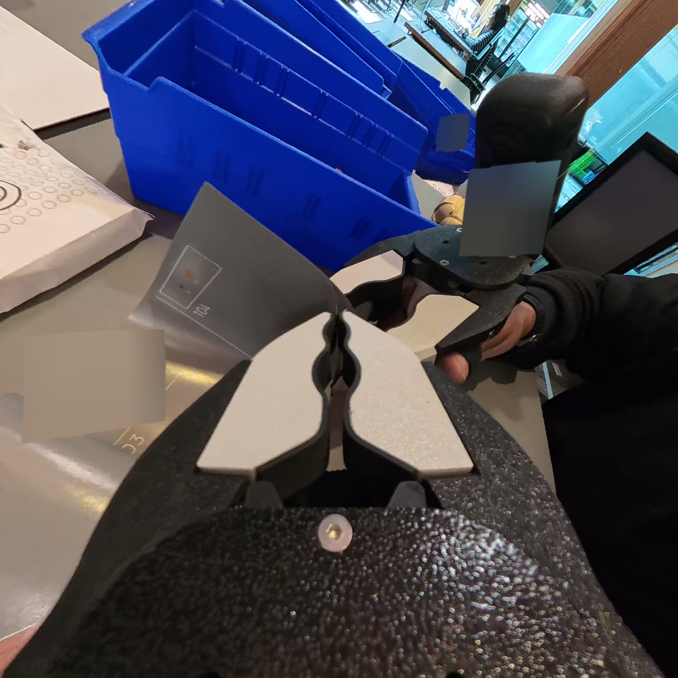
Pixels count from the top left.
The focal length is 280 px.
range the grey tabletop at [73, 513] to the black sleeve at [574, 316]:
16.8 in
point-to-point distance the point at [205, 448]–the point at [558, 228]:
42.2 in
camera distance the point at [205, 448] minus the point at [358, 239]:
-7.5 in
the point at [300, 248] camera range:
10.8 in
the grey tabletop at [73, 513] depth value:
4.6 in
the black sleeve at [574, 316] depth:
12.3 in
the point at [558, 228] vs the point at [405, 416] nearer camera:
the point at [405, 416]
